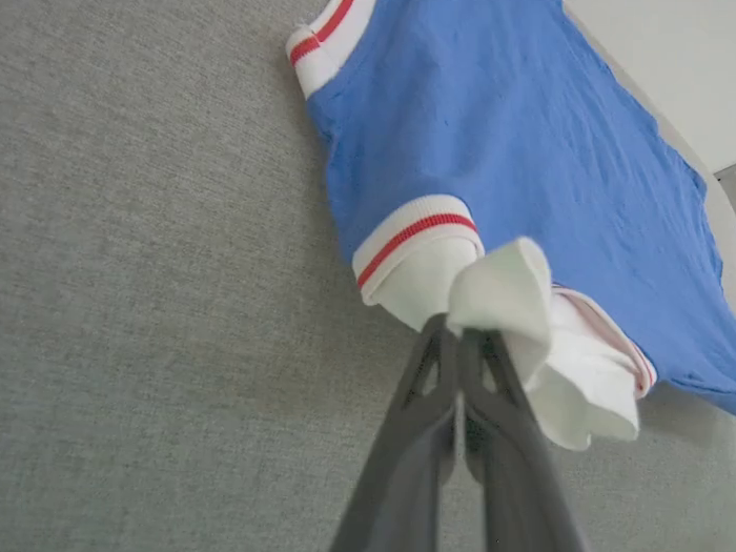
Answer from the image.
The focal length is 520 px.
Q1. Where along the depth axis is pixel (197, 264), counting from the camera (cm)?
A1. 17.7 cm

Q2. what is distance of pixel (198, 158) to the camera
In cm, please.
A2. 18.4 cm

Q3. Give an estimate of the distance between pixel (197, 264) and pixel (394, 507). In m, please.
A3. 0.131 m

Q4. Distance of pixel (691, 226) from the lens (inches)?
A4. 17.5 in

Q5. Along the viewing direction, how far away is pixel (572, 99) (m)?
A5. 0.348 m

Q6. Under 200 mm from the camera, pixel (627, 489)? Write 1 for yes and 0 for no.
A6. 0

